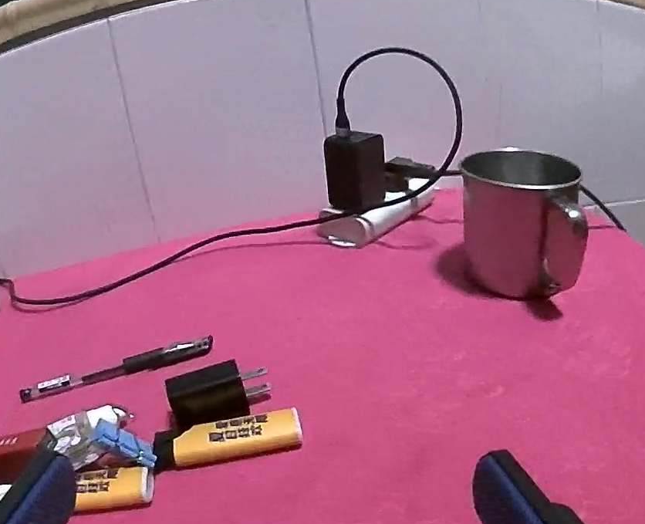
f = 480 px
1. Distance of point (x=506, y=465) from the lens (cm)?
The z-distance from the camera to point (x=506, y=465) is 9.5 cm.
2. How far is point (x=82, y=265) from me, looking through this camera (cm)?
Point (x=82, y=265) is at a depth of 46.8 cm.
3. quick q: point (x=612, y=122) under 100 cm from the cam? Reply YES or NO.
YES
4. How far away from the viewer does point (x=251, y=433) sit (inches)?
The distance between the lens and point (x=251, y=433) is 9.0 in.
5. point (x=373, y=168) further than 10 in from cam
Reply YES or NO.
YES
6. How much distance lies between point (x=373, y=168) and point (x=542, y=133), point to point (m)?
A straight line from point (x=373, y=168) to point (x=542, y=133) would be 0.282 m long.
